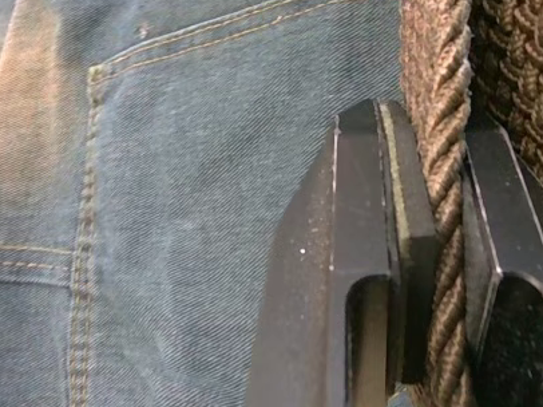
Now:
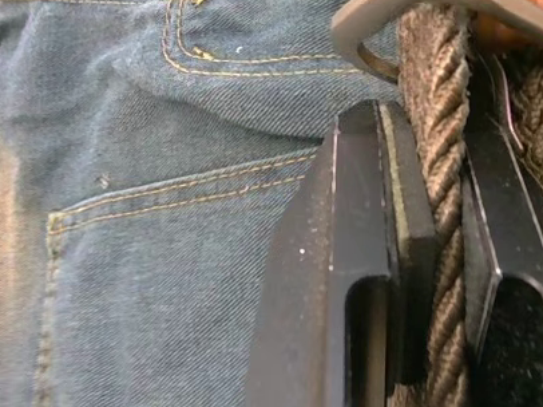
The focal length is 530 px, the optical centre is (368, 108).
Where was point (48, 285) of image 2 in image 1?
[90, 129]
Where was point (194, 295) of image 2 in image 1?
[228, 118]
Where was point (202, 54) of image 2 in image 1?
out of view
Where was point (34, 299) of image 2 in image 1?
[76, 143]
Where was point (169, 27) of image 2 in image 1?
out of view
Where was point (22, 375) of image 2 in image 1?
[67, 208]
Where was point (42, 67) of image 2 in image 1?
out of view
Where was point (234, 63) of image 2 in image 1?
out of view
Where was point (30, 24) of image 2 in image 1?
out of view
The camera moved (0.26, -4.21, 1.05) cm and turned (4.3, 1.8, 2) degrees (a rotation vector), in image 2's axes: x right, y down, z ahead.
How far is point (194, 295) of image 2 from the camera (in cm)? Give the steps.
Same point in image 1: (228, 118)
Lens distortion: small
With the camera's turn undone = (228, 118) rotated by (-4.3, -1.8, -2) degrees = (210, 163)
Parallax in y = 163 − 295 = -132 px
Pixels from centre = 163 − 108 = 55 px
Depth = (focal length × move down − pixels from centre × move ahead) / parallax = (530 × (-4.21) − 55 × 1.05) / (-132) = (-2231.3 − 57.75) / (-132) = -2289.05 / (-132) = 17.3 cm
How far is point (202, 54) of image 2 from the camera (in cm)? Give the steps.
Same point in image 1: out of view, so can't triangulate
Estimated depth ≈ 18.8 cm
